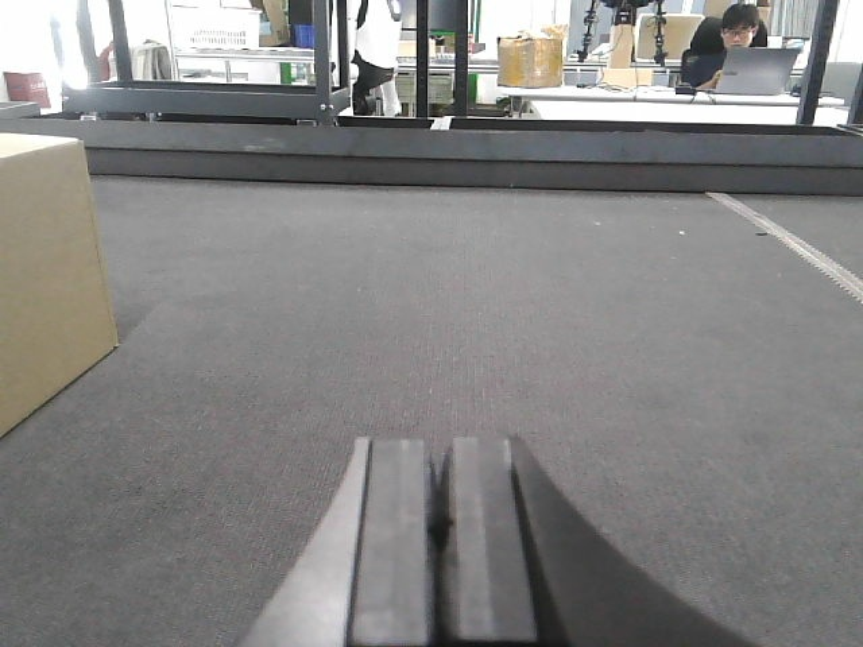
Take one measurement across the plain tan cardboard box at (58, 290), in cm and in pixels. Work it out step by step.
Actual size ~ 16.4 cm
Opposite edges: (58, 138), (58, 391)
Apparent size = 391 - 138 = 253 px
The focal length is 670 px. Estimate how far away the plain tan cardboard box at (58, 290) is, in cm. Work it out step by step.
Distance from the camera = focal length * actual size / apparent size = 670 * 16.4 / 253 = 43.4 cm
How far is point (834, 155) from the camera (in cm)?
93.7
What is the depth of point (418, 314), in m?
0.565
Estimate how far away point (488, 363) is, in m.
0.485
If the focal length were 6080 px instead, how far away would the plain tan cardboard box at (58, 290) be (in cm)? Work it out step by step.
Distance from the camera = focal length * actual size / apparent size = 6080 * 16.4 / 253 = 394.1 cm
